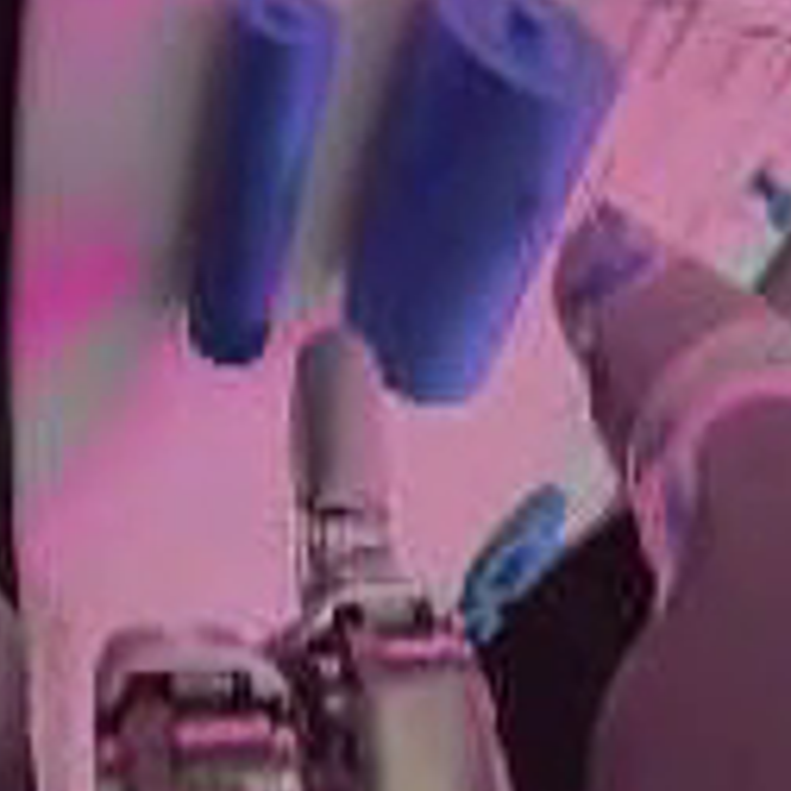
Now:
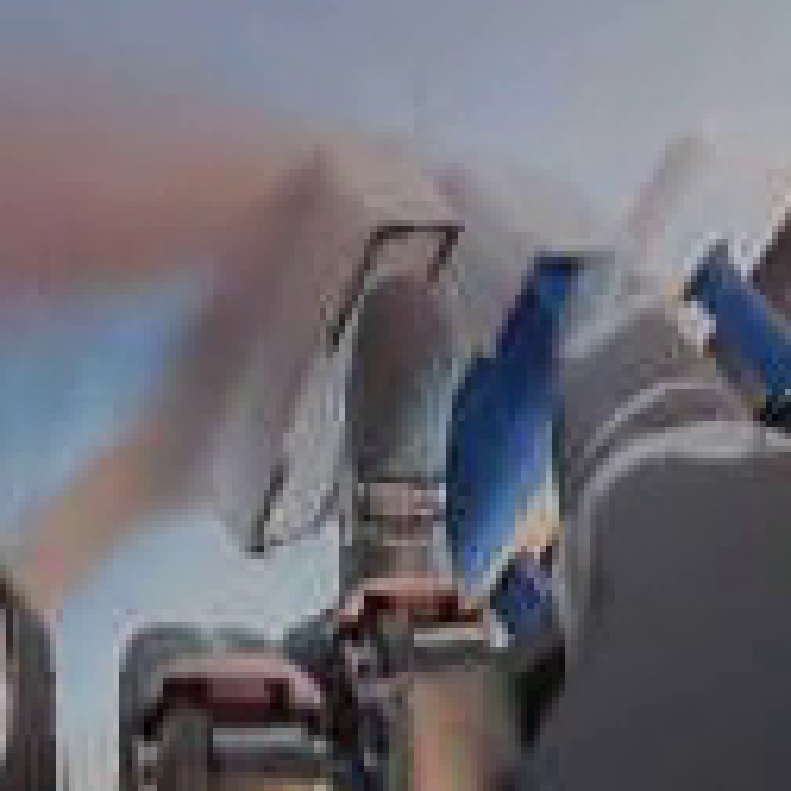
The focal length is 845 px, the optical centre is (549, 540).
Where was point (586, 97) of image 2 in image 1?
out of view
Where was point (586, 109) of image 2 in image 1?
out of view
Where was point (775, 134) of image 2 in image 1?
out of view
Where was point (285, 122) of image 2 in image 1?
out of view
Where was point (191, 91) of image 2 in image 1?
out of view
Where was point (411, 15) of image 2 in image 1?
out of view
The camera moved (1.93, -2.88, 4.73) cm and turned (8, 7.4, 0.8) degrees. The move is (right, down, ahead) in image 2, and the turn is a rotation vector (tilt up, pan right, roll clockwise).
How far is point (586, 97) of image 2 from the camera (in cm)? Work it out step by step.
Match in image 1: out of view, so can't triangulate
Depth by eye ≈ 15.4 cm
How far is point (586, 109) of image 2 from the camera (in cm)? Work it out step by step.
Match in image 1: out of view, so can't triangulate
Depth by eye ≈ 15.6 cm
